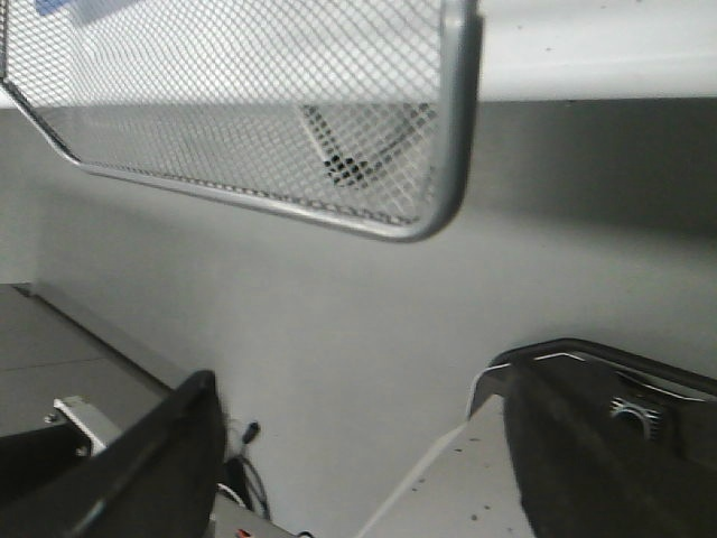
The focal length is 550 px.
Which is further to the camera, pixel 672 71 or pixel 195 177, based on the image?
pixel 195 177

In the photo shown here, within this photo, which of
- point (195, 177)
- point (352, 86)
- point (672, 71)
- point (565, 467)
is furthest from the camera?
point (352, 86)

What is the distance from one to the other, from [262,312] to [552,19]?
1.39m

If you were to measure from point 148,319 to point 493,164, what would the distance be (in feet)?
4.67

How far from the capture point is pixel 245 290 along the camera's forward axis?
5.213ft

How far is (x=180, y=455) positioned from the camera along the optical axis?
9.1cm

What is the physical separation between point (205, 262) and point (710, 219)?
1347 millimetres

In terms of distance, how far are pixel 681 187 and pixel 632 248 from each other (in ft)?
0.37

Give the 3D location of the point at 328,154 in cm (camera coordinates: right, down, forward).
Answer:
(-1.0, -3.8, 20.3)

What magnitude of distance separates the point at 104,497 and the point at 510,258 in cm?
99.9

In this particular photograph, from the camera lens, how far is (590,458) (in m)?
0.08

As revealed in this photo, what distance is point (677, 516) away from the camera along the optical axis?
6.1 centimetres

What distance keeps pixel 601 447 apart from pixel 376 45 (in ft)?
0.77

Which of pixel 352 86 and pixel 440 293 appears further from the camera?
pixel 440 293

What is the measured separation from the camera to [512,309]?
3.338 feet

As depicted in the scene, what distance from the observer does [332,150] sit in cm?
19.9

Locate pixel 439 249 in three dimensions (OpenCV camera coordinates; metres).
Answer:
(0.173, -0.014, 1.125)

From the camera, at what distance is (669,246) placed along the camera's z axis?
839 millimetres

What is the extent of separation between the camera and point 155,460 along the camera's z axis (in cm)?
8.2

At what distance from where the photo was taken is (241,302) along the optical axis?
5.257 feet

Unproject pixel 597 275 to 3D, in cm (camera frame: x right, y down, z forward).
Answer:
(39.8, 3.1, 91.1)

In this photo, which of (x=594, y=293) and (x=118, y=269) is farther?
(x=118, y=269)

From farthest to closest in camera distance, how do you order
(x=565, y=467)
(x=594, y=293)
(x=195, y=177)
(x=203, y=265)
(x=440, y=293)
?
1. (x=203, y=265)
2. (x=440, y=293)
3. (x=594, y=293)
4. (x=195, y=177)
5. (x=565, y=467)
